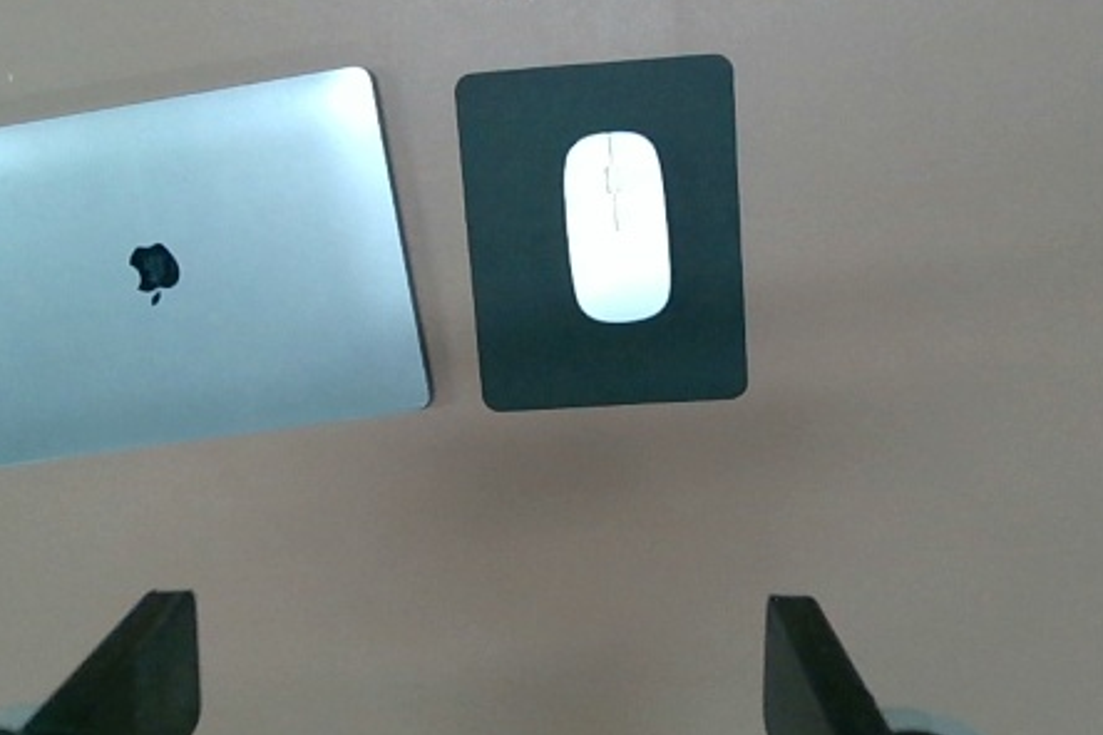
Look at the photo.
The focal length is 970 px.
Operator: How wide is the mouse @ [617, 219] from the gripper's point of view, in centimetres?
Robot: 6.0 cm, roughly.
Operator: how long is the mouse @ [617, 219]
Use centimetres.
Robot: About 11.4 cm, I think.
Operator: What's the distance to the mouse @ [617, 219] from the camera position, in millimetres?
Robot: About 571 mm from the camera.
